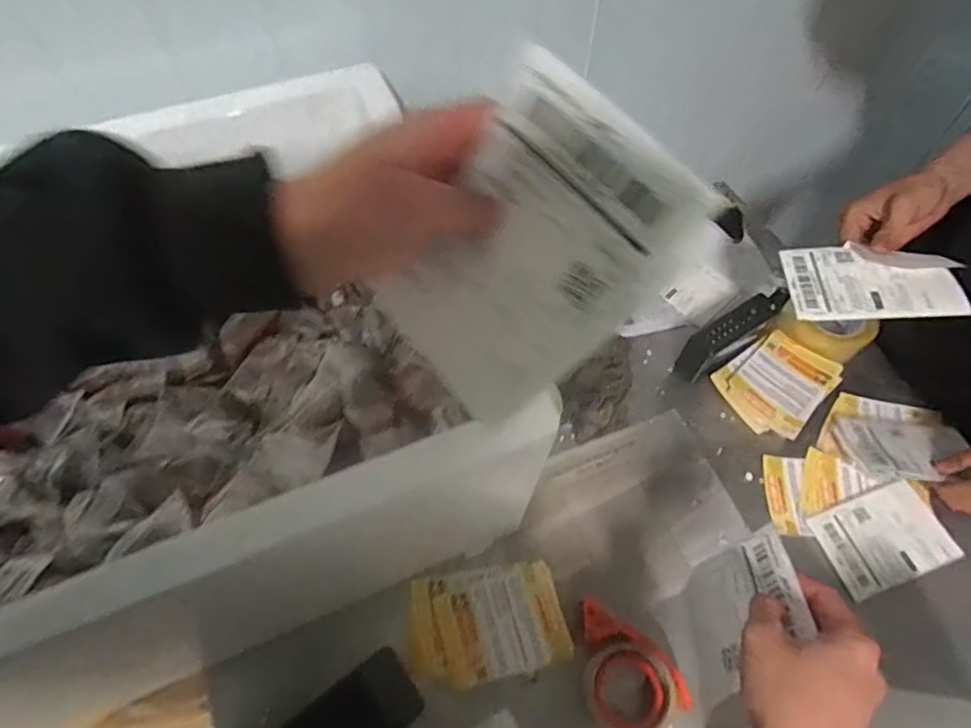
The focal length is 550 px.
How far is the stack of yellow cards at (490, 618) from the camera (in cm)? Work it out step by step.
Edges: (408, 643), (574, 644)
Actual span ≈ 19.1 cm
Span in the image = √((574 − 408)² + (644 − 643)²) = 166 px
Depth = focal length × actual span / span in the image = 550 × 19.1 / 166 = 63.3 cm
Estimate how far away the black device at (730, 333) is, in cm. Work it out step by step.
Edges: (675, 375), (784, 287)
Actual span ≈ 19.4 cm
Span in the image = √((784 − 675)² + (375 − 287)²) = 140 px
Depth = focal length × actual span / span in the image = 550 × 19.4 / 140 = 76.2 cm
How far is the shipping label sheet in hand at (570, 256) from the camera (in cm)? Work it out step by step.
Edges: (633, 119), (430, 363)
Actual span ≈ 15.4 cm
Span in the image = √((633 − 430)² + (363 − 119)²) = 317 px
Depth = focal length × actual span / span in the image = 550 × 15.4 / 317 = 26.7 cm
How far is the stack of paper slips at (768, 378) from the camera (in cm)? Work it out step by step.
Edges: (816, 353), (753, 432)
Actual span ≈ 14.2 cm
Span in the image = √((816 − 753)² + (432 − 353)²) = 101 px
Depth = focal length × actual span / span in the image = 550 × 14.2 / 101 = 77.3 cm
